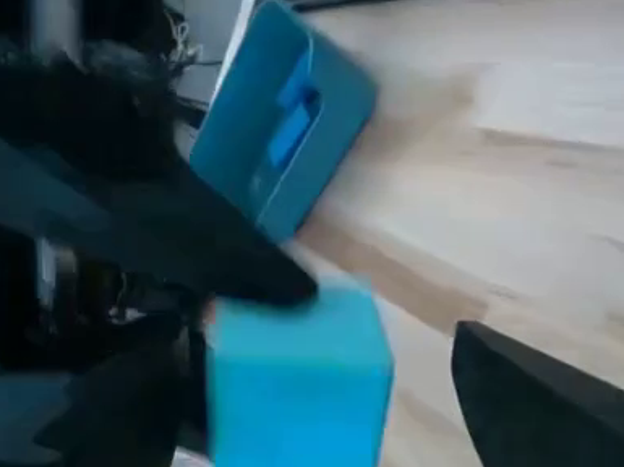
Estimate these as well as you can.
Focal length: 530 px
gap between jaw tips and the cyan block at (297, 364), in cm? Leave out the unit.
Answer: 2.4
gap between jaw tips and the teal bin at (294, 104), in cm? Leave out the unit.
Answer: 42.2
